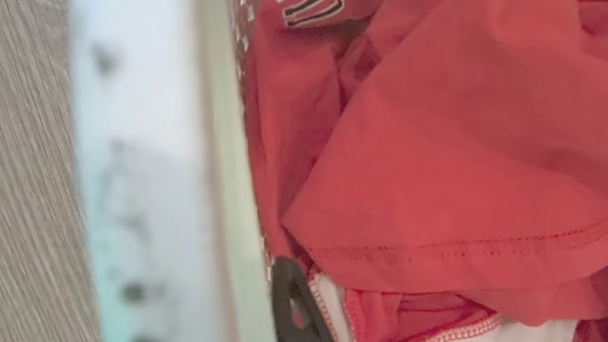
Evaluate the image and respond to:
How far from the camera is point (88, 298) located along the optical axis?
21.0cm

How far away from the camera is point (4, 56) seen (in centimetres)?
19.0

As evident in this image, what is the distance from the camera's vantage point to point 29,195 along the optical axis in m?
0.199

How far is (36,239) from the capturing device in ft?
0.664

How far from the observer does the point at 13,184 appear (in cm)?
19.7

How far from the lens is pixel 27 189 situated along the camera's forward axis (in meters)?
0.199

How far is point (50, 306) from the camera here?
0.207 m

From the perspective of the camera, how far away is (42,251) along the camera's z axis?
204 mm

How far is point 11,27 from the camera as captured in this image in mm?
190

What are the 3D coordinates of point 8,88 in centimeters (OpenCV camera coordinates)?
(-13.1, -3.7, 19.2)
